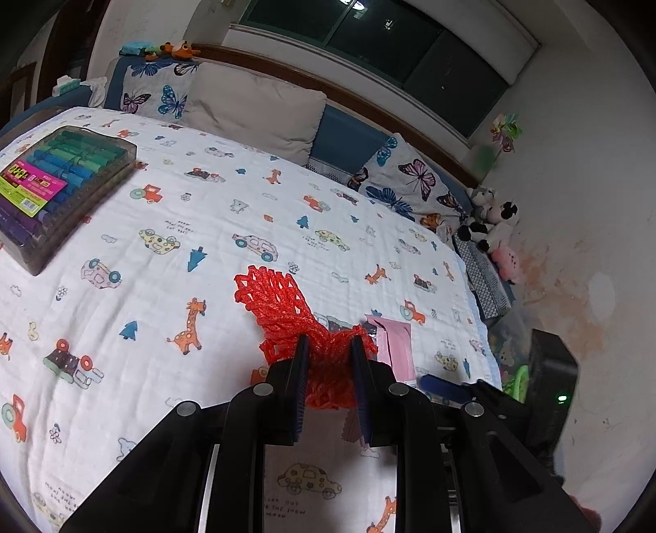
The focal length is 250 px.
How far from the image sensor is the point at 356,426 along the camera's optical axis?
189 mm

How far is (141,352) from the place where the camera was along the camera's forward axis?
5.70 inches

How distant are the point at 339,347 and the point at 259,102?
3.298 feet

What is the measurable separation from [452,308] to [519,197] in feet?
4.198

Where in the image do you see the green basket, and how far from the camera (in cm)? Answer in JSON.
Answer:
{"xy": [519, 381], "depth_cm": 31.6}

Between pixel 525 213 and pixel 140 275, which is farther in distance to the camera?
pixel 525 213

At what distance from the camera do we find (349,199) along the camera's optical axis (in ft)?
1.463

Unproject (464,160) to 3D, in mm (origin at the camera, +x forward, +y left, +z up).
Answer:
(1669, -1115, 966)

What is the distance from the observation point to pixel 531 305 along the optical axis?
916 millimetres

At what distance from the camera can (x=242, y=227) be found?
0.898ft

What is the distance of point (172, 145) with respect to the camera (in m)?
0.312

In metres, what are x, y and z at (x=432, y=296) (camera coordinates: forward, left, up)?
(0.376, -0.167, -0.027)

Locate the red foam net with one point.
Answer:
(282, 316)

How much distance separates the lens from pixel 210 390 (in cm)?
15.6

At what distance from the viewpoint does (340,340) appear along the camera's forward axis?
0.122 meters

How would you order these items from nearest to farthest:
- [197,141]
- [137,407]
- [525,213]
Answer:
[137,407] → [197,141] → [525,213]

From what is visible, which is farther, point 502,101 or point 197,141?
point 502,101

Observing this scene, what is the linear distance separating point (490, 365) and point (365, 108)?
1359mm

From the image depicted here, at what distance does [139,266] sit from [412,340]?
306 millimetres
